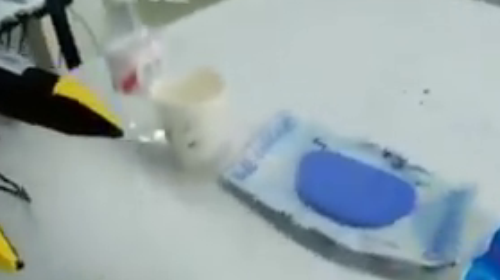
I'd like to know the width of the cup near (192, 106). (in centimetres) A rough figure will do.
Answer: Approx. 6 cm
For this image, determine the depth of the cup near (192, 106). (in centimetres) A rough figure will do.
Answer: Approx. 31 cm
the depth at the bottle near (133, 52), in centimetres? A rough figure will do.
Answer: Approx. 34 cm
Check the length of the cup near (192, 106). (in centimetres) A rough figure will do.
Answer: Approx. 9 cm
